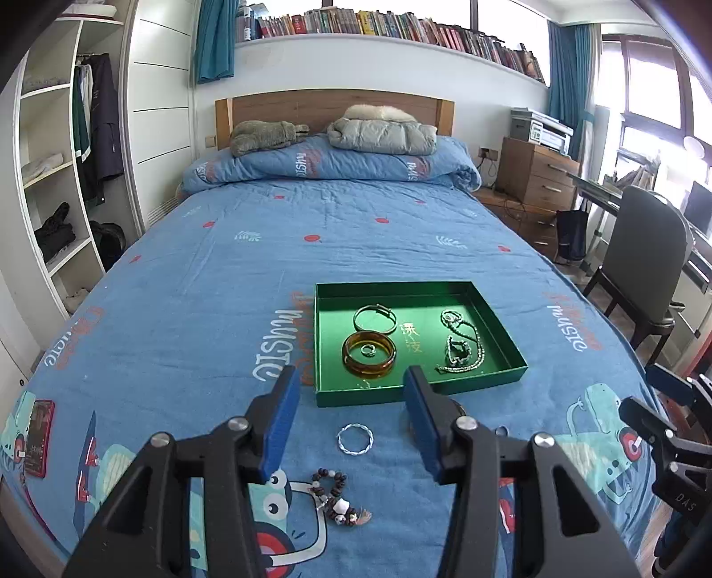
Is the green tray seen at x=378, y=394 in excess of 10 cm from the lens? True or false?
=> true
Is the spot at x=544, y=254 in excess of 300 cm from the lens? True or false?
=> false
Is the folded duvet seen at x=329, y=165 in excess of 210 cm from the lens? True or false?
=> false
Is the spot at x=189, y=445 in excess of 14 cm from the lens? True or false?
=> false
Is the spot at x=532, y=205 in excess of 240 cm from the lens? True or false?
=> false
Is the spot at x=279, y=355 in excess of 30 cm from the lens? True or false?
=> true
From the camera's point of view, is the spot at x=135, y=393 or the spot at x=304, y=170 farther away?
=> the spot at x=304, y=170
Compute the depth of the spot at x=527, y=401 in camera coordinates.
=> 31.8 cm
